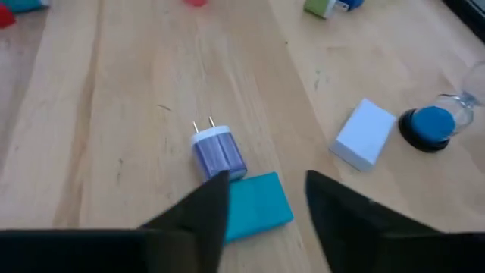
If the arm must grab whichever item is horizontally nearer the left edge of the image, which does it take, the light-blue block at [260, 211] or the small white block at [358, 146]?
the light-blue block
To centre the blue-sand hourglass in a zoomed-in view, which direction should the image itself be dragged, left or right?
left
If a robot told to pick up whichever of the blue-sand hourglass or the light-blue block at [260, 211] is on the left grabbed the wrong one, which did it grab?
the blue-sand hourglass
